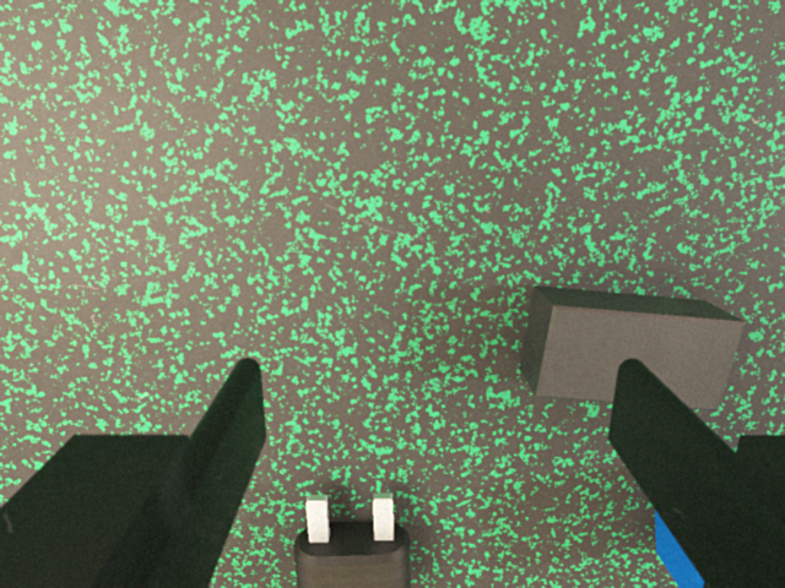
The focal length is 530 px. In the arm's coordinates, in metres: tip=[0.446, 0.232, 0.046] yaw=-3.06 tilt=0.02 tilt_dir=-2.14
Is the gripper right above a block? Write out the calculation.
Block: at (621, 328)
Spot straight below the gripper: (419, 308)
Error right in the picture ≈ 0.055 m
Error up in the picture ≈ 0.001 m
Picture right, in the arm's axes = (cos(yaw), sin(yaw)) = (cos(-3.06), sin(-3.06)) = (-0.997, -0.082)
Picture up, in the arm's axes = (-sin(yaw), cos(yaw)) = (0.082, -0.997)
Move = error right × picture right + error up × picture up = 0.055 × (-0.997, -0.082) + 0.001 × (0.082, -0.997) = (-0.055, -0.006) m
Target = tip + move = (0.446, 0.232) + (-0.055, -0.006) = (0.391, 0.226) m
Length of the move = √((-0.055)² + (-0.006)²) = 0.055 m
Lined up (within 0.02 m)? 0.055 ≥ 0.02, so no
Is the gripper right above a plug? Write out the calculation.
Plug: at (352, 549)
Spot straight below the gripper: (419, 308)
Error right in the picture ≈ -0.021 m
Error up in the picture ≈ -0.080 m
Picture right, in the arm's axes = (cos(yaw), sin(yaw)) = (cos(-3.06), sin(-3.06)) = (-0.997, -0.082)
Picture up, in the arm's axes = (-sin(yaw), cos(yaw)) = (0.082, -0.997)
Move = error right × picture right + error up × picture up = -0.021 × (-0.997, -0.082) + (-0.080) × (0.082, -0.997) = (0.014, 0.081) m
Target = tip + move = (0.446, 0.232) + (0.014, 0.081) = (0.460, 0.313) m
Length of the move = √(0.014² + 0.081²) = 0.082 m
Lined up (within 0.02 m)? 0.082 ≥ 0.02, so no
